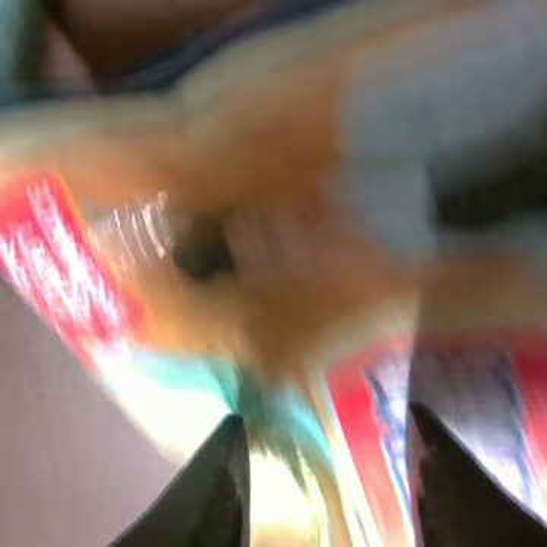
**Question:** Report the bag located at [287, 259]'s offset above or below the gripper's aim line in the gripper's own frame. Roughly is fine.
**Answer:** Up 0.03 metres

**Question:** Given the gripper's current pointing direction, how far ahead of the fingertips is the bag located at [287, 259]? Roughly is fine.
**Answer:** 0.02 metres

